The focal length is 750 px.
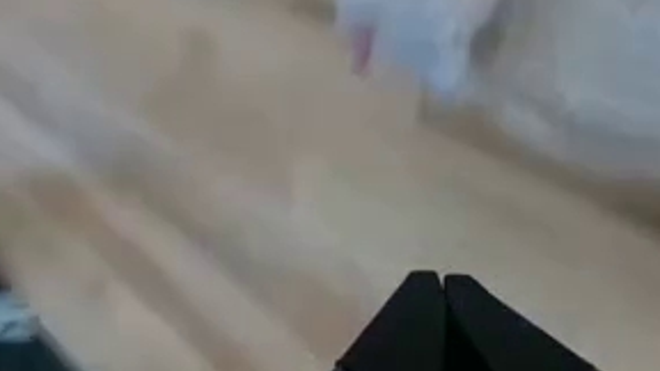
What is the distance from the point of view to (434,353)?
78 mm

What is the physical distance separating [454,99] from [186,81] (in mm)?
108

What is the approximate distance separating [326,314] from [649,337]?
0.100m

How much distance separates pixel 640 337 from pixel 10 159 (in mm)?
339

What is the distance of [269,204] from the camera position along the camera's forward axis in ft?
0.714

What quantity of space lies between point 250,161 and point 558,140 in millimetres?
105

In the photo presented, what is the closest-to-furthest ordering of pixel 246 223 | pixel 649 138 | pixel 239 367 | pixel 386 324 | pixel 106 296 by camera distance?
pixel 386 324, pixel 649 138, pixel 246 223, pixel 239 367, pixel 106 296

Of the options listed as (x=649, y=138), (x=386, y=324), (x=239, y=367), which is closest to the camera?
(x=386, y=324)

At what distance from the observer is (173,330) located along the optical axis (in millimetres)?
300

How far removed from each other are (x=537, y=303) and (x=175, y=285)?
0.168 m

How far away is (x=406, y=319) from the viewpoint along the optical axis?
0.088 meters

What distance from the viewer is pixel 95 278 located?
350mm

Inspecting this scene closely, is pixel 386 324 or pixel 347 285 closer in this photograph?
pixel 386 324

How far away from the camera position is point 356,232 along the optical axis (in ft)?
0.624

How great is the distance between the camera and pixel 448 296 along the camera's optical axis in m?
0.096

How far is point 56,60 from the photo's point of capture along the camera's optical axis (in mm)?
305

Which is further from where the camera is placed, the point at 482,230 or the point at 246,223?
the point at 246,223

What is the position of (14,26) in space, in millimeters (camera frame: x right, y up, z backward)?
(-136, 69, -327)

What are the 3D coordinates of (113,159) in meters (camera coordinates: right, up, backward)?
(-0.084, 0.010, -0.292)

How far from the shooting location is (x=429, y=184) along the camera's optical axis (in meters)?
0.165

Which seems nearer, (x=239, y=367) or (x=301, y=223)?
(x=301, y=223)

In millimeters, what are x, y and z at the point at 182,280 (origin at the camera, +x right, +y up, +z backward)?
(-54, -35, -278)

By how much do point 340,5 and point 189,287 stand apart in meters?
0.146
